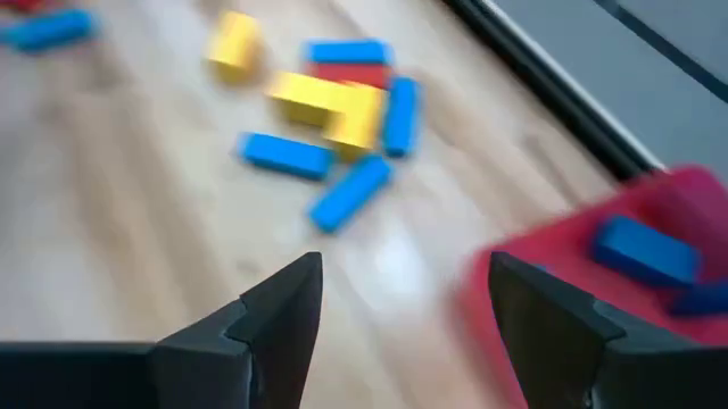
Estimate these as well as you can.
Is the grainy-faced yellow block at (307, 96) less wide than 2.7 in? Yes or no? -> yes
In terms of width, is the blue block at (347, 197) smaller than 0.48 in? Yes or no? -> no
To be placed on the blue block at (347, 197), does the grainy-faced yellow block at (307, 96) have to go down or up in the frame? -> down
